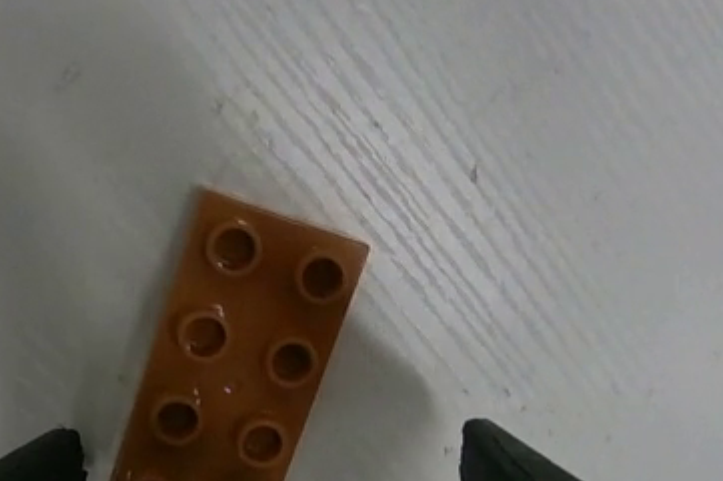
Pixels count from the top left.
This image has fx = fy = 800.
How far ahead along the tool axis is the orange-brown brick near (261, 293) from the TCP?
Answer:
1.7 centimeters
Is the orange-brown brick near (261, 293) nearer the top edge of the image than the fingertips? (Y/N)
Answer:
Y
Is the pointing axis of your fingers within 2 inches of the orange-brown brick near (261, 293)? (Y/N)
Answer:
Y
